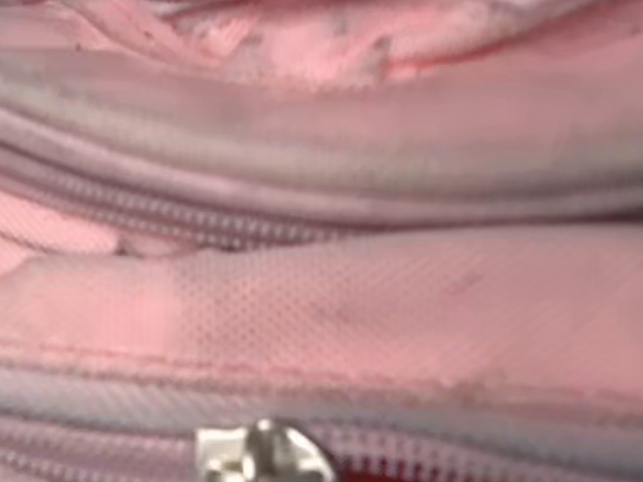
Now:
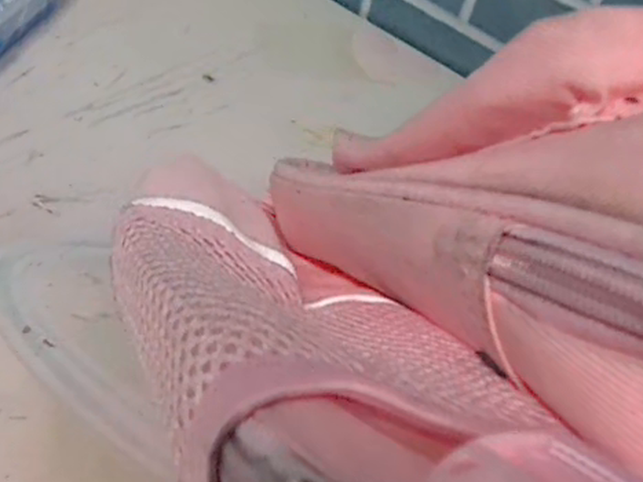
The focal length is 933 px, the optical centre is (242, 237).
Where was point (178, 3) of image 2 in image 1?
out of view
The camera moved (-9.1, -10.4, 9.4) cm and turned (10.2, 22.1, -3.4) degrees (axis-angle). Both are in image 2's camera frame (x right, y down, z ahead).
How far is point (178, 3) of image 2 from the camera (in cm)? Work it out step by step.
Match in image 1: out of view, so can't triangulate
Depth by eye ~ 49.9 cm
